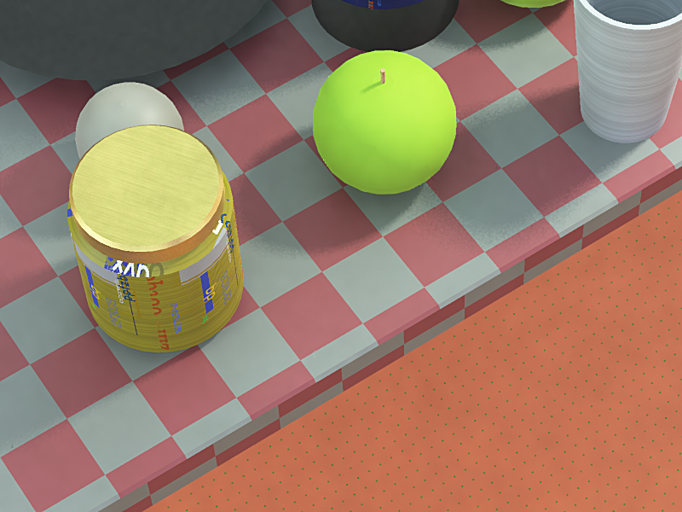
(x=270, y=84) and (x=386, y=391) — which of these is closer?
(x=270, y=84)

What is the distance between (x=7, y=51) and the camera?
1.275 m

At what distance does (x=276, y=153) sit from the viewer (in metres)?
1.255

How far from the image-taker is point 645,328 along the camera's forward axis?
1956 millimetres

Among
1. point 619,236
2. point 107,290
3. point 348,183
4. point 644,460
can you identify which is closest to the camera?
point 107,290

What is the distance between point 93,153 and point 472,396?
84.3cm

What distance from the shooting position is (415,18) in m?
1.270

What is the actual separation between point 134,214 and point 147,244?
0.064ft

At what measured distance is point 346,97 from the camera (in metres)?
1.189

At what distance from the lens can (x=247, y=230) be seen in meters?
1.227

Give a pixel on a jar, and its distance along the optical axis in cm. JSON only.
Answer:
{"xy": [155, 238], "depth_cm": 110.6}

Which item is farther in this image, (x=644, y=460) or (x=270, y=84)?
(x=644, y=460)

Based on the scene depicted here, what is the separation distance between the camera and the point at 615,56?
117.6 cm

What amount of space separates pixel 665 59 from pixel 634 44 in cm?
2.7

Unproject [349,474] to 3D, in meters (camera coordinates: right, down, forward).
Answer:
(0.008, 0.185, 1.888)

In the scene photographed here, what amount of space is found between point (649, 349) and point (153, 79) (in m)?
0.780

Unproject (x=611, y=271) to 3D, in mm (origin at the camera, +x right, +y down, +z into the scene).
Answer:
(242, 14, 1989)

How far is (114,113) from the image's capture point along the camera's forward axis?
47.26 inches
